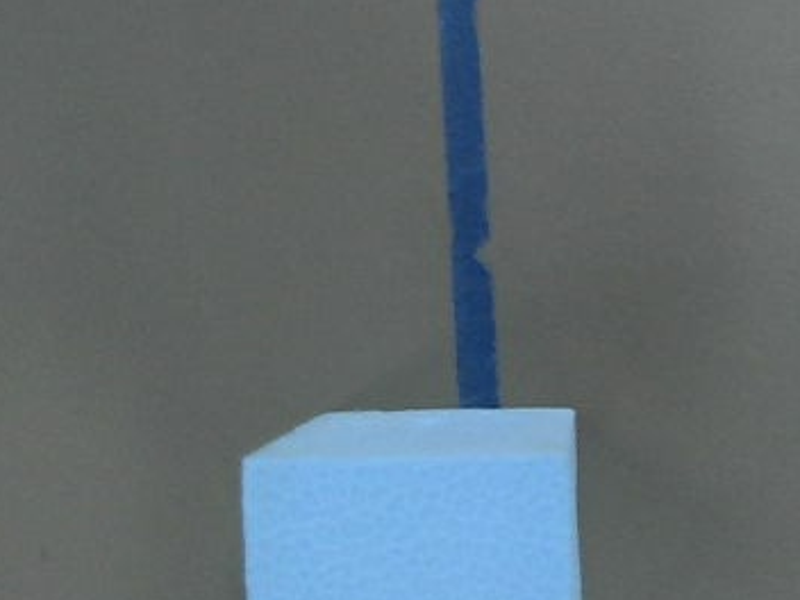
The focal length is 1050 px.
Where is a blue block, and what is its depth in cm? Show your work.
Pixel: (412, 537)
Endpoints: (248, 572), (577, 563)
Apparent size = sqrt((577 - 248)^2 + (572 - 563)^2) = 329 px
Physical size ≈ 5.6 cm
Depth = focal length * physical size / apparent size = 1050 * 5.6 / 329 = 17.9 cm
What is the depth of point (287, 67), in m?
0.257
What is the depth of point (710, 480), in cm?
23.9
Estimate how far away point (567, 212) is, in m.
0.248
